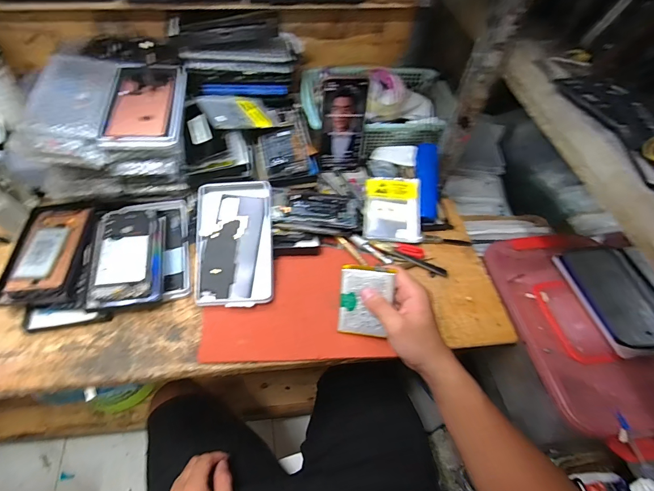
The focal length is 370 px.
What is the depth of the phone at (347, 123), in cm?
61.1
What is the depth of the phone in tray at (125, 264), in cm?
52.5
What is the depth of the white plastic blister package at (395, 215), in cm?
58.0
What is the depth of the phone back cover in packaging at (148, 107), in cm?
54.5
